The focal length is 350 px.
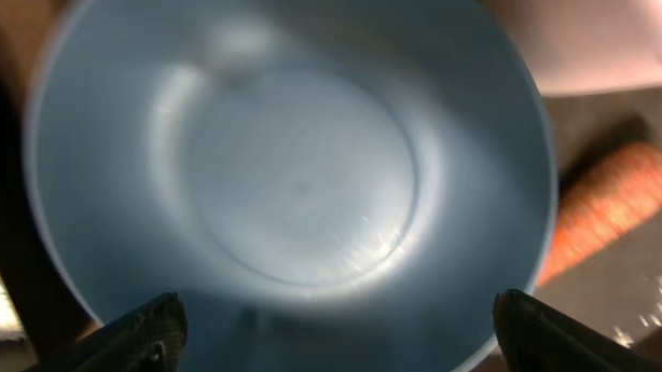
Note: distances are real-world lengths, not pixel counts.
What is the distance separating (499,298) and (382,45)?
0.361 feet

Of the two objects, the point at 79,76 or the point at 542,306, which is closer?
the point at 542,306

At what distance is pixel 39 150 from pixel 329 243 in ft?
0.430

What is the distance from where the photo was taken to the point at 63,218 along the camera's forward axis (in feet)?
0.492

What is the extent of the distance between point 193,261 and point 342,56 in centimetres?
13.1

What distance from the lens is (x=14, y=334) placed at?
0.231m

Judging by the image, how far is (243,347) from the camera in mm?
183

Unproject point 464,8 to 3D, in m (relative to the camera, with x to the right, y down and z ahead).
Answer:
(0.045, -0.061, 0.118)

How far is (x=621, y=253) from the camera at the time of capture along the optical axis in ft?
0.564

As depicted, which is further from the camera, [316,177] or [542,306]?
[316,177]

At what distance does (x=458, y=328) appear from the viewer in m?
0.151

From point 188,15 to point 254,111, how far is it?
48mm

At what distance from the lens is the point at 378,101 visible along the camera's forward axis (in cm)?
16.2

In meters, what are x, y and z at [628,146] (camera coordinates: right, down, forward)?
(0.126, -0.017, 0.145)

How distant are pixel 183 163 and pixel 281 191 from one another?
0.170ft

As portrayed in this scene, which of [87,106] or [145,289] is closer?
[87,106]

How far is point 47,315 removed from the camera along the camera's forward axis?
0.628ft

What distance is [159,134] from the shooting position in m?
0.170

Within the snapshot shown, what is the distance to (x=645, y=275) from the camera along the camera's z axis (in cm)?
17.4

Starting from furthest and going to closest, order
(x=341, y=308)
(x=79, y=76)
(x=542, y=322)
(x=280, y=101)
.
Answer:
(x=341, y=308), (x=280, y=101), (x=79, y=76), (x=542, y=322)

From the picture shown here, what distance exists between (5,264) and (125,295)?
2.47 inches

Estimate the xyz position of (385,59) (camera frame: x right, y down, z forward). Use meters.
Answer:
(0.024, -0.056, 0.154)

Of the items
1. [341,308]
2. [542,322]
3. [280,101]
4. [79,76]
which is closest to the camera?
[542,322]
